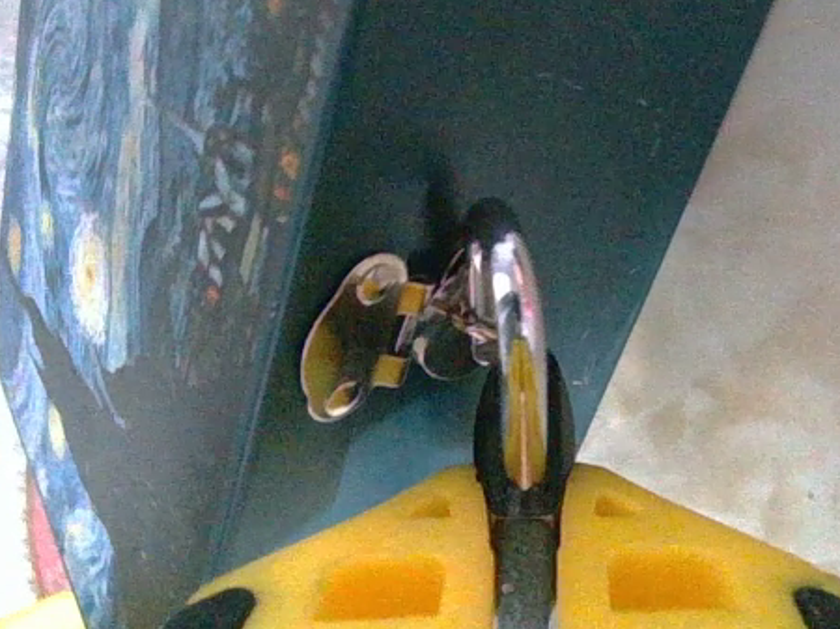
Suppose the blue painted tin at (551, 23) moved straight down the image without any sideways drift. Would it end up in the right half of the frame?
[a] yes
[b] no
Answer: [a] yes
Would the padlock at (516, 422) have to shift right in the image to move horizontally toward the small metal latch at (353, 331)?
[a] no
[b] yes
Answer: [a] no
Would a robot be mistaken if it reported that the small metal latch at (353, 331) appears left of the padlock at (516, 422) in the camera image?
[a] no
[b] yes
Answer: [a] no
